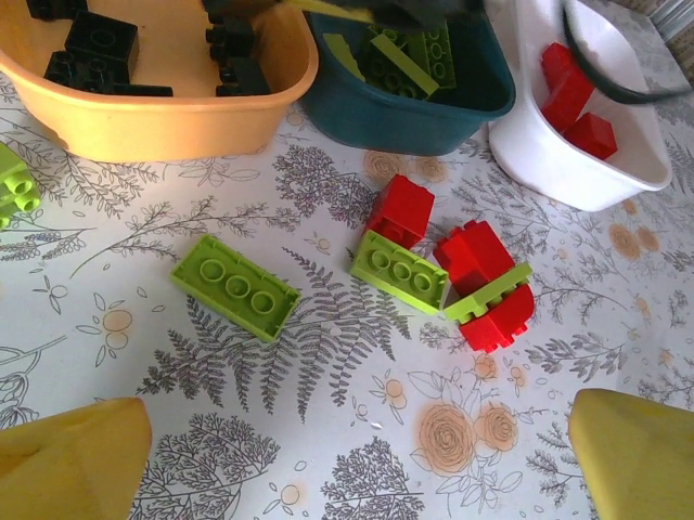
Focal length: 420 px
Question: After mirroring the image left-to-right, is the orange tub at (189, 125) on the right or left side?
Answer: Right.

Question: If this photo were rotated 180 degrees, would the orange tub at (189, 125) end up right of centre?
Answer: Yes.

